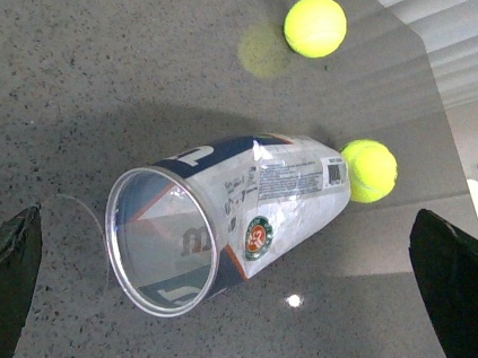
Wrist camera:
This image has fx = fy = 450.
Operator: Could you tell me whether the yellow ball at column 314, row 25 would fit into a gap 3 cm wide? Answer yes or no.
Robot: no
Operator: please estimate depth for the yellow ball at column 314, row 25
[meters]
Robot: 0.483 m
